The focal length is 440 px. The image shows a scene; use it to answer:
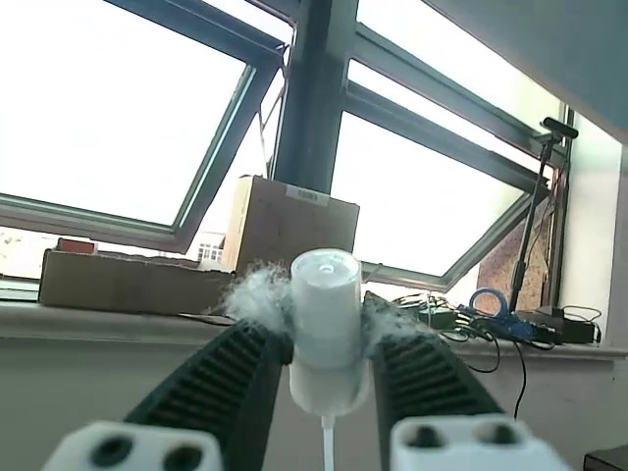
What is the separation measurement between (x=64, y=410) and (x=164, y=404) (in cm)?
44.8

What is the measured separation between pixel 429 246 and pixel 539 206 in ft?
0.938

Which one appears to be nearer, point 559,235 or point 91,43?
point 91,43

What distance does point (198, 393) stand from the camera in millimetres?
92

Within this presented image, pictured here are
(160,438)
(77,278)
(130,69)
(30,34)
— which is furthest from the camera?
(130,69)

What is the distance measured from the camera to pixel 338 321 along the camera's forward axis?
115 mm

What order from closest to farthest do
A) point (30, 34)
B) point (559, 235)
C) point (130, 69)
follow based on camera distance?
point (30, 34)
point (130, 69)
point (559, 235)

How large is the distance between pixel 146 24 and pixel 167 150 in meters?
0.229

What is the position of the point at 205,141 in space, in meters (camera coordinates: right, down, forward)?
(-0.216, -0.184, 0.883)

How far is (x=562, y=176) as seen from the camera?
1039 millimetres

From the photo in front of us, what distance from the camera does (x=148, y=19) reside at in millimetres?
681

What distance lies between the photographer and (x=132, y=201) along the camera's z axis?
0.911 metres

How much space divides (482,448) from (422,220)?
1.086 meters

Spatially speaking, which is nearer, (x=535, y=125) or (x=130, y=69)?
(x=130, y=69)

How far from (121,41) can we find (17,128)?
9.07 inches

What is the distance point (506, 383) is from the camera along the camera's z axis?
2.554ft

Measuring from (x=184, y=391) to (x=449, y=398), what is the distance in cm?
5.4

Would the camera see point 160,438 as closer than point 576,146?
Yes

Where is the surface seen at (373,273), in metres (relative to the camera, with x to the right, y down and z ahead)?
(0.155, 0.102, 1.157)

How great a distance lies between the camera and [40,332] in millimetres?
424

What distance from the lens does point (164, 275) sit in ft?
1.514

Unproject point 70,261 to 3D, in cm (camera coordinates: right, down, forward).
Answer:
(-23.6, 2.6, 43.1)

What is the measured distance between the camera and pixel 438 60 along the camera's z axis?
88.6 cm
